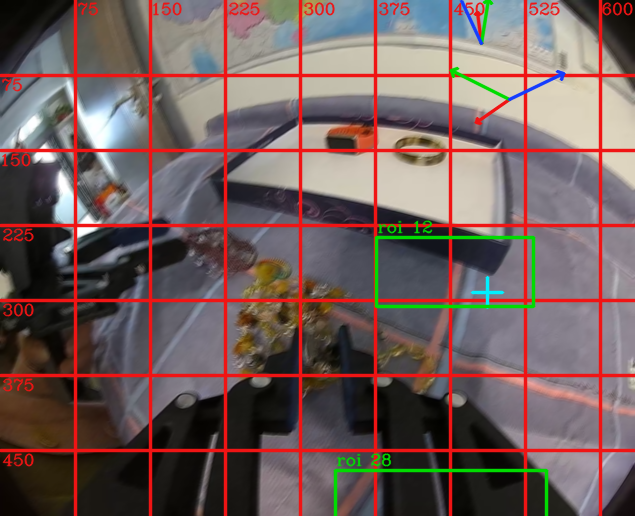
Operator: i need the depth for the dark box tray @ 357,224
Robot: about 0.180 m
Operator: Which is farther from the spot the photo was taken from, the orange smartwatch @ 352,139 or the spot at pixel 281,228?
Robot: the orange smartwatch @ 352,139
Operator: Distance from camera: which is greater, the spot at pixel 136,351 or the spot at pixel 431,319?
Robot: the spot at pixel 136,351
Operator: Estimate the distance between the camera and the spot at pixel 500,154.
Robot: about 0.190 m
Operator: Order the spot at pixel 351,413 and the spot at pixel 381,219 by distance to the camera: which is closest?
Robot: the spot at pixel 351,413
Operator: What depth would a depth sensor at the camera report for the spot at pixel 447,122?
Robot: about 0.264 m
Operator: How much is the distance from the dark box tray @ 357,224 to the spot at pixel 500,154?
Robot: about 0.198 m
